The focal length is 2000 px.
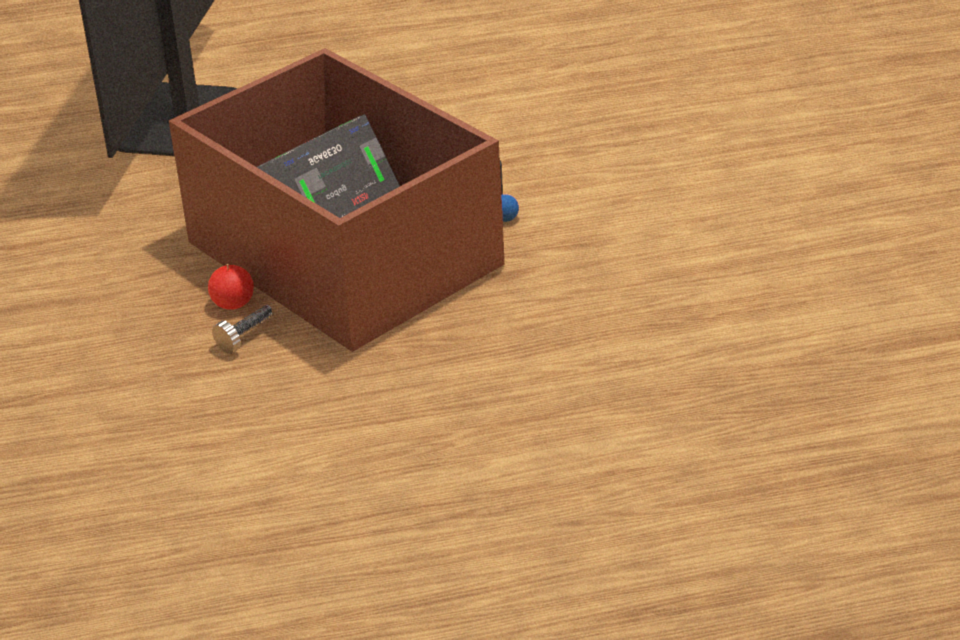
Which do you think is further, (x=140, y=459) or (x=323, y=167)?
(x=323, y=167)

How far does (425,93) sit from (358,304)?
714 mm

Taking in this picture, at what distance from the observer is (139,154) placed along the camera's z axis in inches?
130.63

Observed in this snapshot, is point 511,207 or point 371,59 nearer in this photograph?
point 511,207

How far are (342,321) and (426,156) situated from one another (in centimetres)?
33.0

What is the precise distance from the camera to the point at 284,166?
296.5 cm

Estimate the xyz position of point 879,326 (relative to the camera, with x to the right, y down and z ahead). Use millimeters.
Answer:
(571, 9, 2853)

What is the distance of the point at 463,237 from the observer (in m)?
2.92

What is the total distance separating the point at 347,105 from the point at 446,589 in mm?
957

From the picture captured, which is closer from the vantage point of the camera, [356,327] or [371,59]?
[356,327]

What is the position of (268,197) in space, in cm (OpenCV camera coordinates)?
(-30.2, -17.5, 284.5)

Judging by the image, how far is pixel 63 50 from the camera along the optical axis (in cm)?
361.6

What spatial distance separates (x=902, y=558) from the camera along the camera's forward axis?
2476mm

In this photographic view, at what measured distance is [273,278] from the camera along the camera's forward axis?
294.4cm

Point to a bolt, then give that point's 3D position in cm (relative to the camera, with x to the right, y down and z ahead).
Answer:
[233, 332], at (-35.1, 1.8, 284.5)

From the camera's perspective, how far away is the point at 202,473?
2665 millimetres

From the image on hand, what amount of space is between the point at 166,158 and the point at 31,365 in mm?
560

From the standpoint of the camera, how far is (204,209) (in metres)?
3.01
